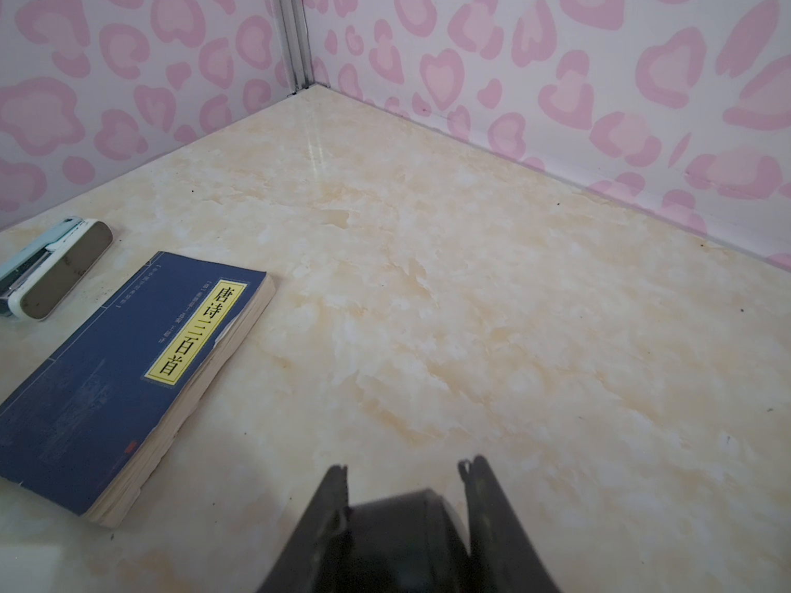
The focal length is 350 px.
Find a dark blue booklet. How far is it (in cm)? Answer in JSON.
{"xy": [99, 409], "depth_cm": 24.1}
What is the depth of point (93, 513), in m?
0.20
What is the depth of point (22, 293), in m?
0.28
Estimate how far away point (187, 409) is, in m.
0.25
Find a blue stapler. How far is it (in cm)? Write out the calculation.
Pixel: (33, 280)
Edges: (26, 247), (65, 295)
Apparent span = √((65 − 26)² + (295 − 247)²) = 62 px
True span ≈ 5.5 cm
Distance from the camera = focal length × true span / apparent span = 350 × 5.5 / 62 = 31.0 cm
